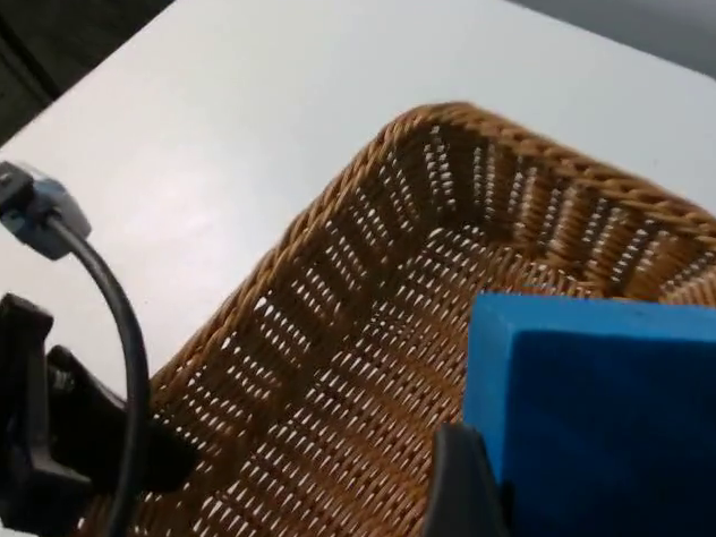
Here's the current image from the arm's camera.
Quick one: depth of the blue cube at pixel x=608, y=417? About 9.9 cm
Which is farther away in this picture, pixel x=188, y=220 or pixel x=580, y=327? Pixel x=188, y=220
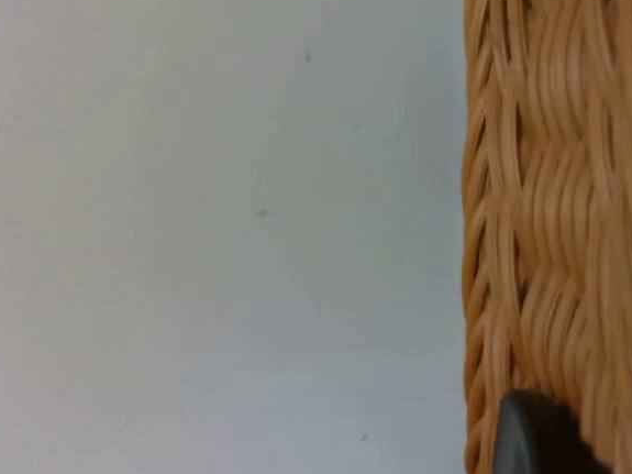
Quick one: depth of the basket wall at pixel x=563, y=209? About 12.0 cm
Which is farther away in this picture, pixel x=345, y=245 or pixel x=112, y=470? Pixel x=345, y=245
